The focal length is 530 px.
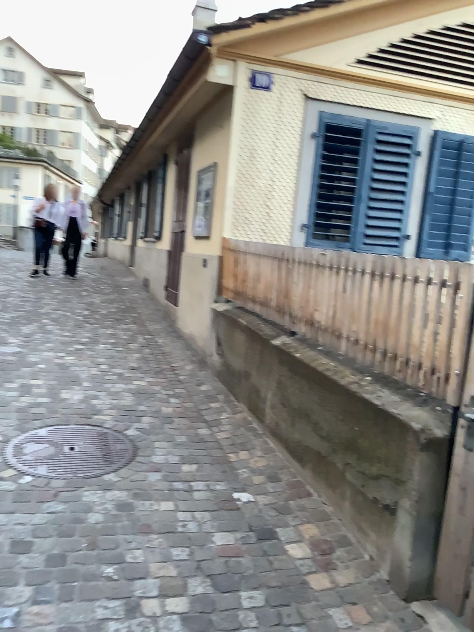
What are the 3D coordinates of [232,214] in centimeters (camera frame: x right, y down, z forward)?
(-4, -87, 487)

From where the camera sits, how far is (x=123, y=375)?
4535 millimetres

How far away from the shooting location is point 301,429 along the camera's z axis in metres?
3.09

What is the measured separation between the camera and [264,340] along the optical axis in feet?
12.2

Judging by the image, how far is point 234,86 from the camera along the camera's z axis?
4.90 meters

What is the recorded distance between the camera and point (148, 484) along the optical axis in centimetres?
275

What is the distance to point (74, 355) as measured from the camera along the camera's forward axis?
488 cm

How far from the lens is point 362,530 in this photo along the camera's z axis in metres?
2.44

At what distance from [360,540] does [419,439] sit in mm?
670

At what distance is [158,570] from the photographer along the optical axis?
6.84 feet

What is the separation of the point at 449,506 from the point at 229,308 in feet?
9.23

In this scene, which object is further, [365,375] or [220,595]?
[365,375]

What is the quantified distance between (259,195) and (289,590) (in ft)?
11.9

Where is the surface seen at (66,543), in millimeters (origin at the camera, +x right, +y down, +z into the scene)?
(-706, 975, 2188)

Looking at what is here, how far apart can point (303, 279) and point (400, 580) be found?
1.79m

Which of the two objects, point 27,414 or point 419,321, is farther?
point 27,414

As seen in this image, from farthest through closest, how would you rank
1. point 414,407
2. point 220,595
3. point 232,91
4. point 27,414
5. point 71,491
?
point 232,91 → point 27,414 → point 71,491 → point 414,407 → point 220,595

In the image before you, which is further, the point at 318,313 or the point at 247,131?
the point at 247,131

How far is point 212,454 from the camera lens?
3.20 metres

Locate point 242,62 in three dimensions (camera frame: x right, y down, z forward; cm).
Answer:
(5, -229, 486)

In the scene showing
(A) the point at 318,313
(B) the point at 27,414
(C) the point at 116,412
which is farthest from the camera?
(C) the point at 116,412

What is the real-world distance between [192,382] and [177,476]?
1.69 meters

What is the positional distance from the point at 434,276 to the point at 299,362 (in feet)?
3.86
